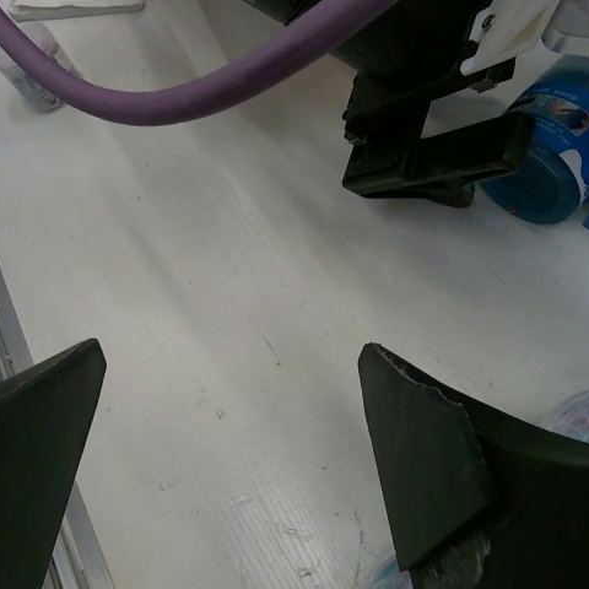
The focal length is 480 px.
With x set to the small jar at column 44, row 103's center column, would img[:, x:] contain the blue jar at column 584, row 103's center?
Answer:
yes
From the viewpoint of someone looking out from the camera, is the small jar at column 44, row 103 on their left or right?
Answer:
left
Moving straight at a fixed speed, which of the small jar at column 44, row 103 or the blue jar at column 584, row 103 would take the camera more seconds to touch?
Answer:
the small jar
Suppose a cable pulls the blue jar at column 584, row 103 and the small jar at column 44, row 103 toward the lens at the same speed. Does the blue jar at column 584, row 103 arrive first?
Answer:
yes
